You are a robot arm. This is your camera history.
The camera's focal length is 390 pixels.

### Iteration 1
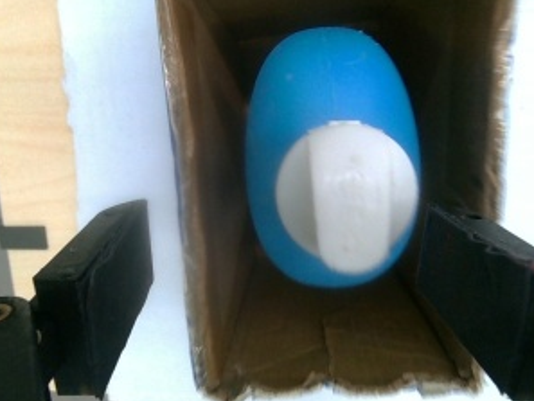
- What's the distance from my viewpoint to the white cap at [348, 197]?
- 4.0 inches
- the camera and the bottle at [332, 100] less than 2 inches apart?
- no
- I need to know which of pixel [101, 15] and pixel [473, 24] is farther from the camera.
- pixel [101, 15]

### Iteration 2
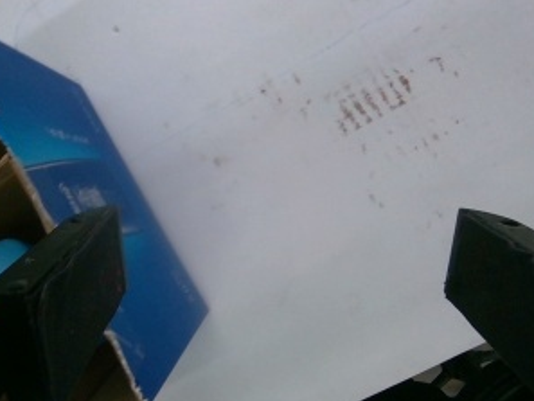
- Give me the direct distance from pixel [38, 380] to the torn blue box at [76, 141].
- 10.0 inches
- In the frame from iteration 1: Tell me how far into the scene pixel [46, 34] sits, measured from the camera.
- 11.1 inches
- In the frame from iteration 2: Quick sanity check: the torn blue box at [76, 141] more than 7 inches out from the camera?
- yes
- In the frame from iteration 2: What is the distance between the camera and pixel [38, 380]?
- 2.4 inches
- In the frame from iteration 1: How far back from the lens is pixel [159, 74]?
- 10.9 inches
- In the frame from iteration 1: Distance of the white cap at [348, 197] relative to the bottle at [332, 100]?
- 1.0 inches
